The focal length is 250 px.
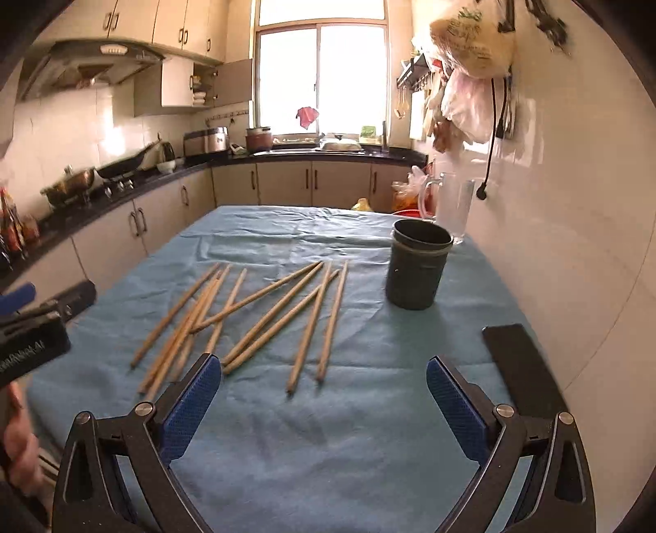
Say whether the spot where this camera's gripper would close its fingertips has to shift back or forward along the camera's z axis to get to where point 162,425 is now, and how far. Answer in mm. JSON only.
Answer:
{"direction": "back", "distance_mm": 72}

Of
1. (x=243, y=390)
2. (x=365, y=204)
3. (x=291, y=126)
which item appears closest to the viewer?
(x=243, y=390)

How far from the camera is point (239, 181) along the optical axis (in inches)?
61.02

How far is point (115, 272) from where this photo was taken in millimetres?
855

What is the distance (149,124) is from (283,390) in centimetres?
214.8

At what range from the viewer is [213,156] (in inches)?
60.20

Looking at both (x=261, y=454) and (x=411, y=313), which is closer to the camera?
(x=261, y=454)

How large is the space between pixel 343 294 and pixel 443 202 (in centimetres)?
33.3

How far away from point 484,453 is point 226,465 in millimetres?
183

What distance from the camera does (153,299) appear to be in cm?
32.2

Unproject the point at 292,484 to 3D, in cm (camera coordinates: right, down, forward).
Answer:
(-2.2, 14.9, 14.3)

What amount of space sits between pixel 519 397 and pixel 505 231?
513 mm

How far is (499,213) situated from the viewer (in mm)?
558

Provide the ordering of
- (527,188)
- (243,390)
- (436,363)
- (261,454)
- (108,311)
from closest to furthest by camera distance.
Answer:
(436,363), (261,454), (243,390), (108,311), (527,188)

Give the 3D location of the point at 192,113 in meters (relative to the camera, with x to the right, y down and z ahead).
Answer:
(-1.212, -1.584, 1.704)

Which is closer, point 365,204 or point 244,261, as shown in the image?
point 244,261

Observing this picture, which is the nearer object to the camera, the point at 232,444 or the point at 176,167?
the point at 232,444

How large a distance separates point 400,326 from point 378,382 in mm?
90

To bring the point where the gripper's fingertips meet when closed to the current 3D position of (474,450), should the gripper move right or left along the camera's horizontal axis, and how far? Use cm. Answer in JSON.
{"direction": "right", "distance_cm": 4.8}

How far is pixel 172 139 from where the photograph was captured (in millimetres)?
1609

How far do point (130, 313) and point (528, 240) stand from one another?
2.565 ft

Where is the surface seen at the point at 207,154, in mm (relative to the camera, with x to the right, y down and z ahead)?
(-824, -925, 1490)

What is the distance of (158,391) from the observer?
0.198 m

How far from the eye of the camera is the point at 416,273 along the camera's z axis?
0.950 ft

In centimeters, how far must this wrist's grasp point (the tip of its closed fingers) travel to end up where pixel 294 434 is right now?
10.5

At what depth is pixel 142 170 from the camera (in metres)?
1.245

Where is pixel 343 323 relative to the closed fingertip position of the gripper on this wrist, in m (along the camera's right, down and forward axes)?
(0.024, 0.011, 0.169)
